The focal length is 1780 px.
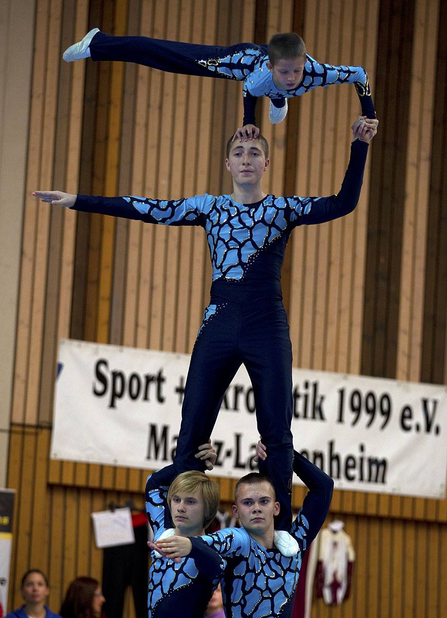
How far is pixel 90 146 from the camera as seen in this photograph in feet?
56.3

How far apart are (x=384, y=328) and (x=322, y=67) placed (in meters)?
10.8

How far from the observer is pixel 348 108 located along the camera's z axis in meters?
18.3

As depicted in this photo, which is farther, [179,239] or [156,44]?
[179,239]

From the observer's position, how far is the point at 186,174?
17500 millimetres

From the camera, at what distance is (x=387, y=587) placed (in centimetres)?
1744

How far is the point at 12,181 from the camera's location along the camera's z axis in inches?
655

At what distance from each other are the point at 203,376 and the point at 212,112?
33.6 feet

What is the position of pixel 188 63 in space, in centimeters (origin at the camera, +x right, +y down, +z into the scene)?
(-16, -113, 816)

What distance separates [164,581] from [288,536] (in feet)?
2.01

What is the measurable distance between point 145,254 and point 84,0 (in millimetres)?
2535

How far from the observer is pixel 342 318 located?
712 inches

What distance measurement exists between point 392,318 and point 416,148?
1866 mm

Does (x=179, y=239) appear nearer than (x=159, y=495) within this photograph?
No

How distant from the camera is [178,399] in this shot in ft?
55.5

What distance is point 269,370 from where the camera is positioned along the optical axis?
7695 mm

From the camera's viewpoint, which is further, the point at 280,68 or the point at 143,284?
the point at 143,284

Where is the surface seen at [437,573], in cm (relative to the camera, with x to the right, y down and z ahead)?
(214, 264, 1775)

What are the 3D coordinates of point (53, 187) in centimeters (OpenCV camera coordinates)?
(-160, -114, 1677)

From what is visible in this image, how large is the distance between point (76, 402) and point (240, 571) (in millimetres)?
8779

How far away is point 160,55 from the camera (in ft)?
26.9
